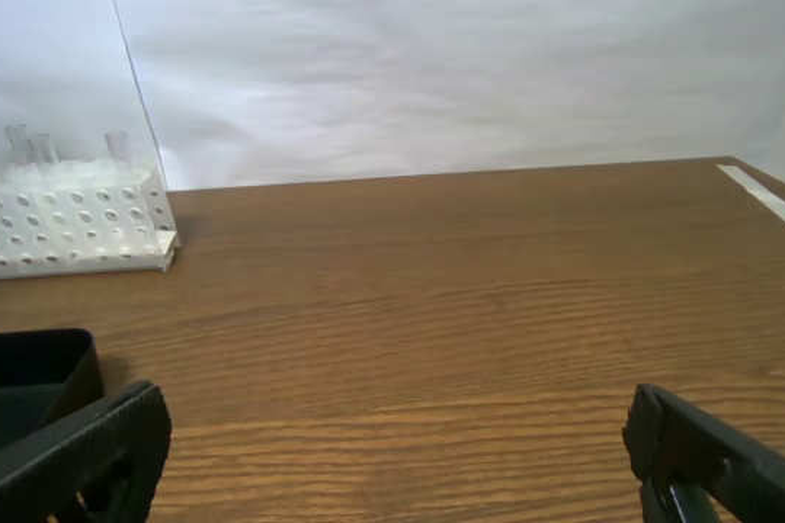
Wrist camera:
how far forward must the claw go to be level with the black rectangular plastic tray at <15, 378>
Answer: 14.2 cm.
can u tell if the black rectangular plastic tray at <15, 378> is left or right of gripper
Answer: Left.
